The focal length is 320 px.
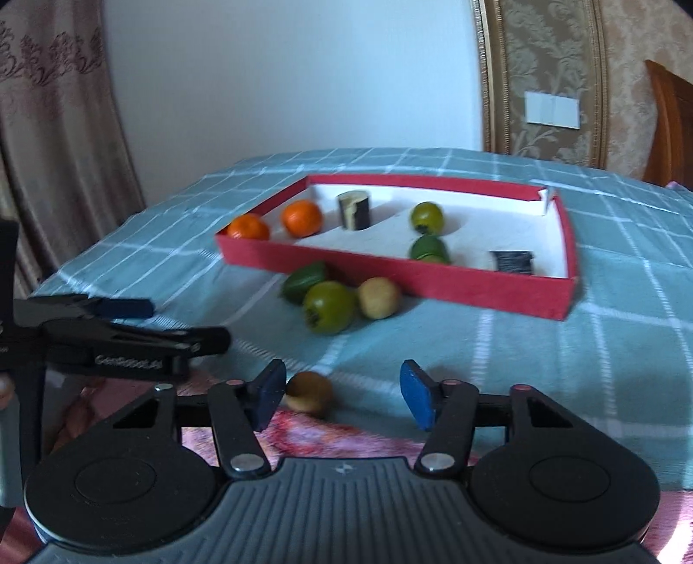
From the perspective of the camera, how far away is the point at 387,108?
82.6 cm

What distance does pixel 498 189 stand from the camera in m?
0.328

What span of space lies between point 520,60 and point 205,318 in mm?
900

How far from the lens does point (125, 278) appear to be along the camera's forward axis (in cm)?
33.0

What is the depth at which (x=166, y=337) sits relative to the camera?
154mm

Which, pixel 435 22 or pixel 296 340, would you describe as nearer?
pixel 296 340

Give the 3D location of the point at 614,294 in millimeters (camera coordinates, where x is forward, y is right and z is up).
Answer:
(201, 223, -9)

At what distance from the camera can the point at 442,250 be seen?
9.18 inches

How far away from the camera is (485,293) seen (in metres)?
0.203

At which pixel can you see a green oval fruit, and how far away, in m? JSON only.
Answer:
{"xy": [303, 278], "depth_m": 0.230}

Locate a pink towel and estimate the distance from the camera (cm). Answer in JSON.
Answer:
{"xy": [346, 439], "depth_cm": 12.6}

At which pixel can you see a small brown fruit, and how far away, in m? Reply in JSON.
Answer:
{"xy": [310, 391], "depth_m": 0.151}

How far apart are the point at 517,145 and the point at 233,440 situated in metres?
0.924

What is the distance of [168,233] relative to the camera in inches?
16.73

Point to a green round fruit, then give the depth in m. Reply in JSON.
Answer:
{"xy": [329, 307], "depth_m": 0.199}

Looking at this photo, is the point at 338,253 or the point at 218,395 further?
the point at 338,253

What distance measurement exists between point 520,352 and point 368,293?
4.17 inches

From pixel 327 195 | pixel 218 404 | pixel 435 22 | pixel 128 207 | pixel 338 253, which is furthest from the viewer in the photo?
pixel 128 207

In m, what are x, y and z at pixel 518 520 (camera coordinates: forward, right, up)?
(0.037, 0.029, -0.039)

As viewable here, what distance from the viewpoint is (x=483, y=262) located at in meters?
0.261

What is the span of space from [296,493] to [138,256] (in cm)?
43.9
